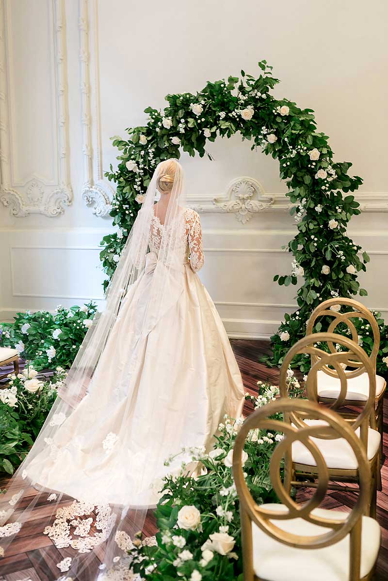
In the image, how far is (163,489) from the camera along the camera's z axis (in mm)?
2205

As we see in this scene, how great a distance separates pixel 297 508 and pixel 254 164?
15.7 ft

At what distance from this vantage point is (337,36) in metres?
5.22

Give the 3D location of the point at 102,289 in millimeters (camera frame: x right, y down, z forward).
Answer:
(-1091, -9, 6227)

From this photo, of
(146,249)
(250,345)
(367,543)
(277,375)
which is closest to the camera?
(367,543)

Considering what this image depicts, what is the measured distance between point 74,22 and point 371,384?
5617 mm

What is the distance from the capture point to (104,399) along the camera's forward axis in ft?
10.0

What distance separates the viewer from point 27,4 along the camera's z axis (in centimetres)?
603

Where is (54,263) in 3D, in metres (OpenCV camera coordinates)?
(-1.69, -0.33, 6.33)

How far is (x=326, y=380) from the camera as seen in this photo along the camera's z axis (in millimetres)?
2916

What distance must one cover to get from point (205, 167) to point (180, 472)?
13.6 ft

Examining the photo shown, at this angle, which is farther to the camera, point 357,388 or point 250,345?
point 250,345

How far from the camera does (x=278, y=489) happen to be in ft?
4.11

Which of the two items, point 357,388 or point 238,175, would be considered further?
point 238,175

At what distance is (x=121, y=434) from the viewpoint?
2914mm

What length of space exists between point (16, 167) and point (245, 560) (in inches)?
231

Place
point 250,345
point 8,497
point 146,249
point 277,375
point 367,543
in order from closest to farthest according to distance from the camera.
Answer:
1. point 367,543
2. point 8,497
3. point 146,249
4. point 277,375
5. point 250,345

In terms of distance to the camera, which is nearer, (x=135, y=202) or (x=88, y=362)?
(x=88, y=362)

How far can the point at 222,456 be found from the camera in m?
2.34

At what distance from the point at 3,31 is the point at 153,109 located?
7.92 ft

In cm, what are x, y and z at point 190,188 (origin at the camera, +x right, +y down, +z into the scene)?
(-4, -115, 583)

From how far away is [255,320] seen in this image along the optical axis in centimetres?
580

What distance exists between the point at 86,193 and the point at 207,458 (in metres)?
4.35
